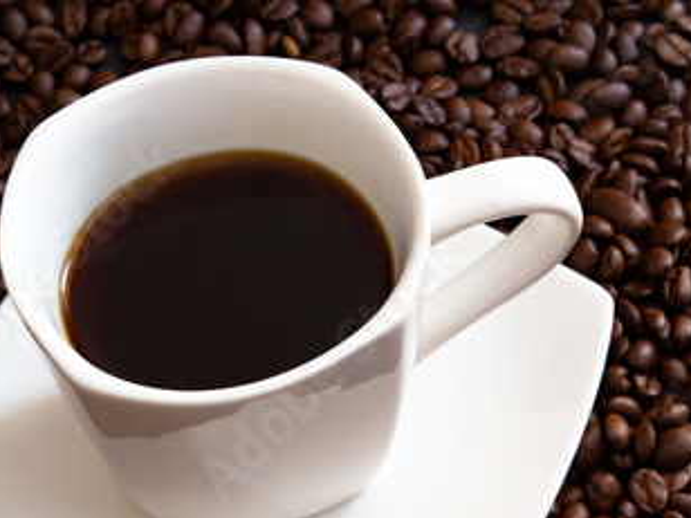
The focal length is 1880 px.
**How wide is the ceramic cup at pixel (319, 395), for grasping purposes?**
roughly 8.3 centimetres

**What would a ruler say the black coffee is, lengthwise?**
roughly 6.1 centimetres

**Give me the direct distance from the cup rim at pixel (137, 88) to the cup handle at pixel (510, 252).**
roughly 7.5 centimetres

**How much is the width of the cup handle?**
roughly 2.6 centimetres

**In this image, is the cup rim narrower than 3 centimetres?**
no

